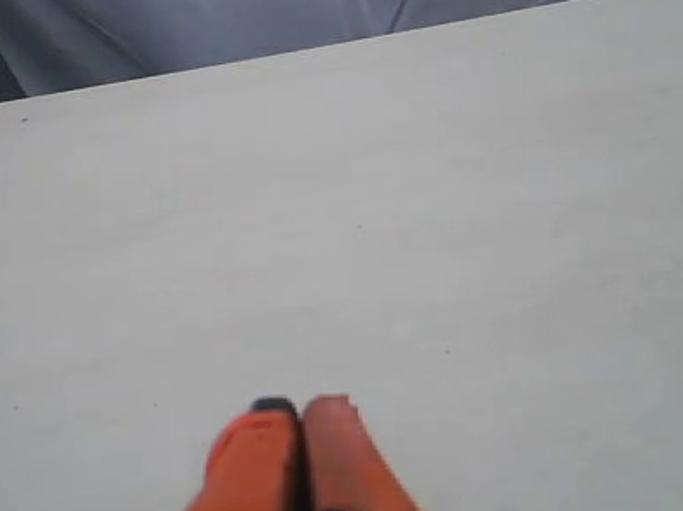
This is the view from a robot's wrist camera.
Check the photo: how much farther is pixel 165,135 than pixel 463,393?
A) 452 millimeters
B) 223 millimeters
B)

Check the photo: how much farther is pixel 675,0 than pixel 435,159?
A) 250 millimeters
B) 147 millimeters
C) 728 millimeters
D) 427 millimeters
B)

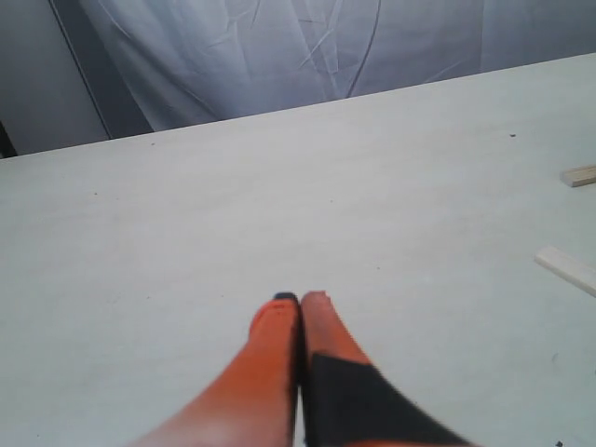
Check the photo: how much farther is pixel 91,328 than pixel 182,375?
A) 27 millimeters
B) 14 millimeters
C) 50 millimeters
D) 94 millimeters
C)

